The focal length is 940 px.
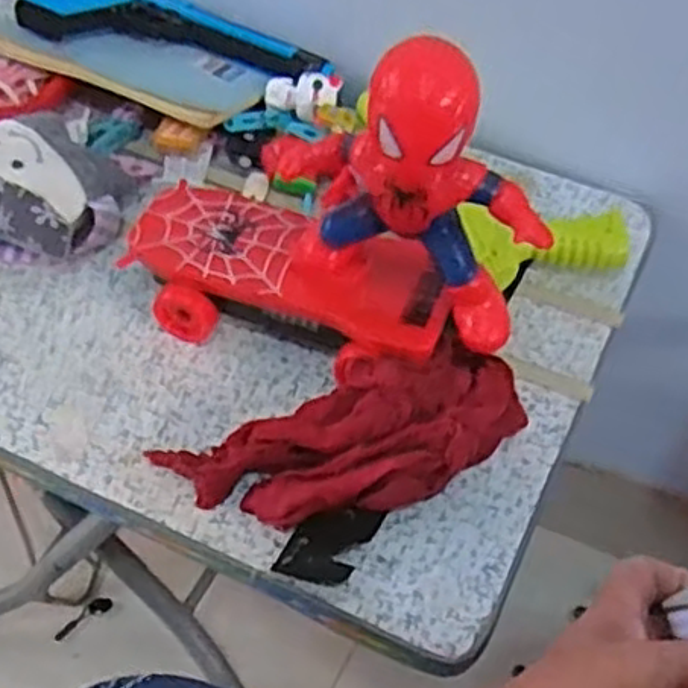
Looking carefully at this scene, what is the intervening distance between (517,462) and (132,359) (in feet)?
0.766

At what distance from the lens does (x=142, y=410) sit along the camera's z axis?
537 mm

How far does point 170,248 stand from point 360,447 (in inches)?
6.73

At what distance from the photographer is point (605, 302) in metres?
0.617

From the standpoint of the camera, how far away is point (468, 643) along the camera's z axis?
1.476ft

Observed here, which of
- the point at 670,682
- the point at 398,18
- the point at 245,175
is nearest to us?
the point at 670,682

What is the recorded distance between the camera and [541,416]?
55.0 cm

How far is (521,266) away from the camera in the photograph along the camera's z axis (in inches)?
24.23

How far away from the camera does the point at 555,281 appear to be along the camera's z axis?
0.621 meters

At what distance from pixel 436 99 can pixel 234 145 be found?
0.300 m

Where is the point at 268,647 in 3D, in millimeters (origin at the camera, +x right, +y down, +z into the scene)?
(-75, 298, 907)

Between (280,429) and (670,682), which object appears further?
(280,429)

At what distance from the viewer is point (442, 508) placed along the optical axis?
50.4cm

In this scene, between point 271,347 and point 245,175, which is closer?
point 271,347

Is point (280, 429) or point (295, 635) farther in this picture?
point (295, 635)

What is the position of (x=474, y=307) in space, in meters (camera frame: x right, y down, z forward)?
(0.070, -0.019, 0.506)

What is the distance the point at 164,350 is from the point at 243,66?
27.1 cm

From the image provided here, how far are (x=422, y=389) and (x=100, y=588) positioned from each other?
1.819 feet

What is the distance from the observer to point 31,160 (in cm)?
60.3

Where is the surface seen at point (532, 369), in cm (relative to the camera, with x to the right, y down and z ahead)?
(11.5, 1.6, 57.5)

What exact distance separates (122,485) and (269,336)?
136 mm

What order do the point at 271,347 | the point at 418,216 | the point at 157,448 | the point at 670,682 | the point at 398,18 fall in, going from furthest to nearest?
the point at 398,18, the point at 271,347, the point at 157,448, the point at 418,216, the point at 670,682

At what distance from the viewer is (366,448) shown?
486 mm
